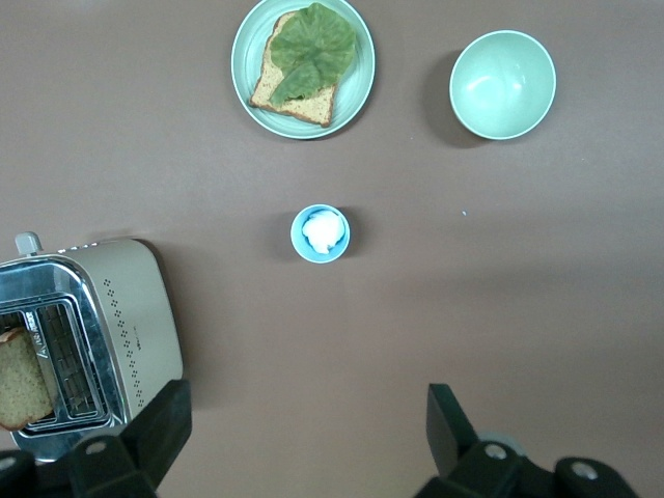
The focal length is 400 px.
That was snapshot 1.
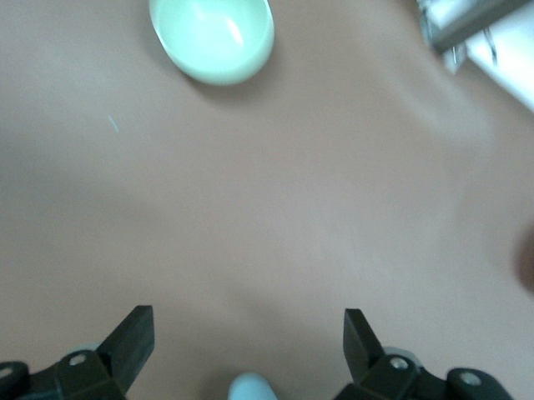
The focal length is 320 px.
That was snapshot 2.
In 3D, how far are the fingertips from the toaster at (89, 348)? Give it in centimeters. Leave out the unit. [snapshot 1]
40.5
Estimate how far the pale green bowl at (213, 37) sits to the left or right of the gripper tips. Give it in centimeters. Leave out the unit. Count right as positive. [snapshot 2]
-6.2
